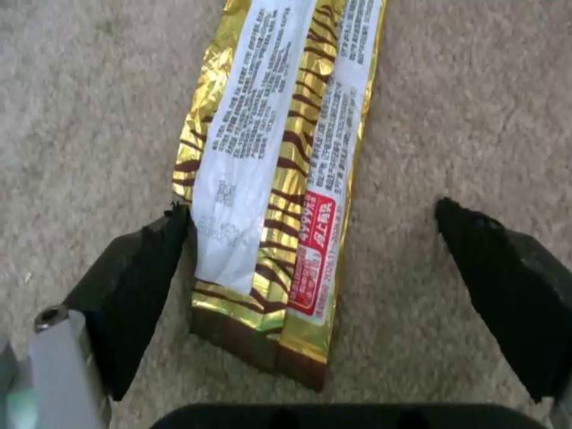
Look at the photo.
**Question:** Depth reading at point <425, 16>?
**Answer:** 143mm.

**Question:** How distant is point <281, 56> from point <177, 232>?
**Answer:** 72mm.

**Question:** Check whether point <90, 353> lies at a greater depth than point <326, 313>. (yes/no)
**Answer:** No.

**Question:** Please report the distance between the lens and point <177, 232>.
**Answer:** 114mm.

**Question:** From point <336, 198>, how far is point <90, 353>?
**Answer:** 90mm.

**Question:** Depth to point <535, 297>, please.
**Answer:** 77mm.

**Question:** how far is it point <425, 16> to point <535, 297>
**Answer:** 112mm.

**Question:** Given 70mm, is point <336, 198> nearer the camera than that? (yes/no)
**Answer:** No.

